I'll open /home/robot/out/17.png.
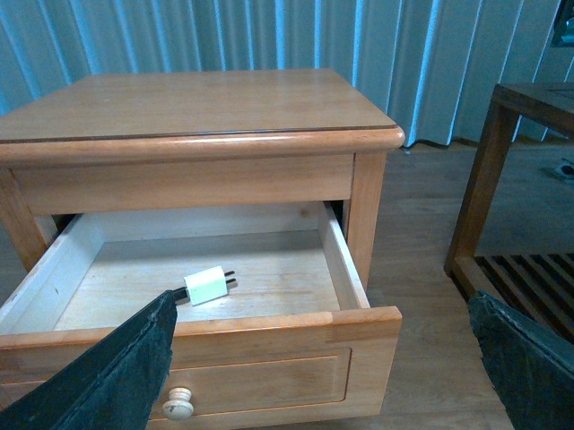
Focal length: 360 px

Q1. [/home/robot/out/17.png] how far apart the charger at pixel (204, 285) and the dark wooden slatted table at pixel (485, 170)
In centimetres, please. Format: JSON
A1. {"value_cm": 67.8}

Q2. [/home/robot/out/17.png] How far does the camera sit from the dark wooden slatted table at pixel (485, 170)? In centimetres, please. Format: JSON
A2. {"value_cm": 79.4}

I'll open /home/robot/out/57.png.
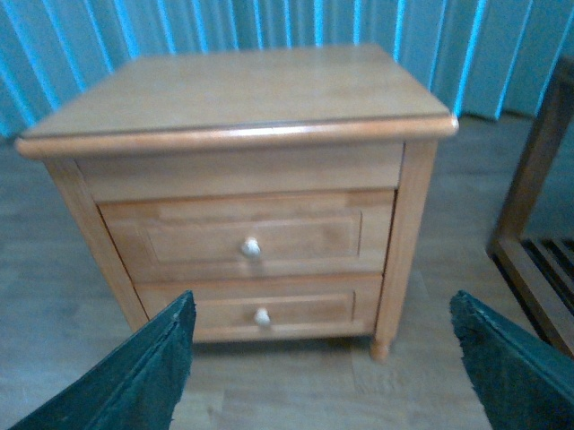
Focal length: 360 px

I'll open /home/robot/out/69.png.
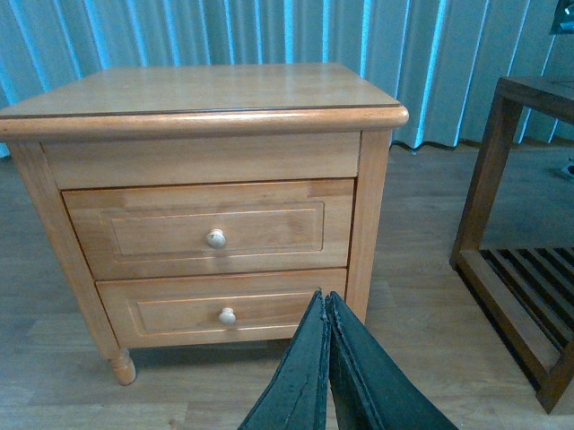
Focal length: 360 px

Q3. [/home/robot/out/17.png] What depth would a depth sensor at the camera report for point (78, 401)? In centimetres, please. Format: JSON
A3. {"value_cm": 6.3}

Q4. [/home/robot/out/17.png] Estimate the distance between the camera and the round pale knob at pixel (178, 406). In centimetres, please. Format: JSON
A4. {"value_cm": 28.8}

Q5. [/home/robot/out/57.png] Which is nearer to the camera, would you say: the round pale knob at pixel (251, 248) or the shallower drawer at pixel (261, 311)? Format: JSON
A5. {"value": "round pale knob"}

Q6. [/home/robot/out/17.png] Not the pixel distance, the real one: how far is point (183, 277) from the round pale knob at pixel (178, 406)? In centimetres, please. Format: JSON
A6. {"value_cm": 21.3}

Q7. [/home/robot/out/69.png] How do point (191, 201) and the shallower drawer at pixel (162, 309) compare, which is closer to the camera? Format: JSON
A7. {"value": "point (191, 201)"}

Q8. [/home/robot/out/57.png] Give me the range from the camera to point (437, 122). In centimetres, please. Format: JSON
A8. {"value_cm": 37.8}

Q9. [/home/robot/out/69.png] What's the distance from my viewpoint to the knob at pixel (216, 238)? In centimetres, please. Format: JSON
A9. {"value_cm": 46.8}

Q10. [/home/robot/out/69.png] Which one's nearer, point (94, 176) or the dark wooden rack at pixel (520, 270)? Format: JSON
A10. {"value": "point (94, 176)"}

